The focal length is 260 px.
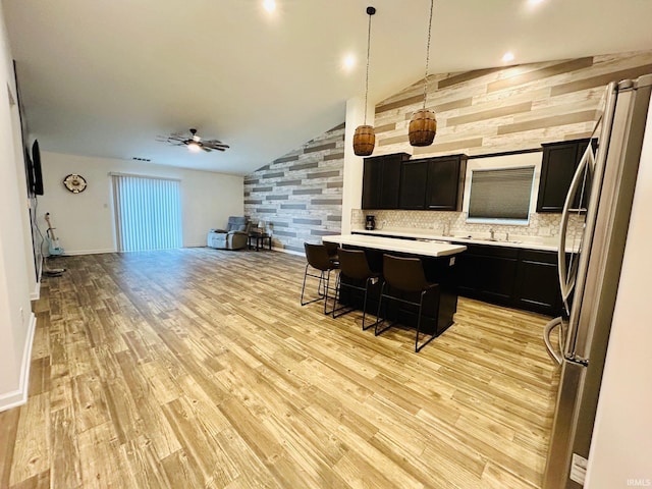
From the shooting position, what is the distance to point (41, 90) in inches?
151

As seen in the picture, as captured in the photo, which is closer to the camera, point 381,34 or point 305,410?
point 305,410

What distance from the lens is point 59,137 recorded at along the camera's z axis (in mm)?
5273

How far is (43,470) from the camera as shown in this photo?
4.01 ft

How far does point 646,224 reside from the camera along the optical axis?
2.71 feet

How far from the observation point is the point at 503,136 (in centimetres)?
393

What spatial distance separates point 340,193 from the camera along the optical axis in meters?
6.21

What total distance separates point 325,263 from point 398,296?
942mm

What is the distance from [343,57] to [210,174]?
624 centimetres

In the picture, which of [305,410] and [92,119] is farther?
[92,119]

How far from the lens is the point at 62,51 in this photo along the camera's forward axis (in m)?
3.22

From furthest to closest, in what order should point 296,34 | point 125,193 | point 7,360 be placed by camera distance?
point 125,193
point 296,34
point 7,360

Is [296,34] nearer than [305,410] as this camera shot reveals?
No

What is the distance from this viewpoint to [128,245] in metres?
7.16

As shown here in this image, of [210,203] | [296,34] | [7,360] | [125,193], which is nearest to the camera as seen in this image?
[7,360]

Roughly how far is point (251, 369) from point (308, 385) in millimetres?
494

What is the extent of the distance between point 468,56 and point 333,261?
353 cm

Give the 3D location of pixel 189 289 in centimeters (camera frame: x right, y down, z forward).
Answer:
(-207, 69, 396)

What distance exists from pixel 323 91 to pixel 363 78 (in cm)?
73

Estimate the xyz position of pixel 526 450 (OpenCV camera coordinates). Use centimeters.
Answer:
(109, 112, 142)

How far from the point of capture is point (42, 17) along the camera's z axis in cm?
277

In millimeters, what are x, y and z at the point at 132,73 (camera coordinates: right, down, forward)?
(-2765, -2444, 3729)

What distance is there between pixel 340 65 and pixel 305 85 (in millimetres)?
736
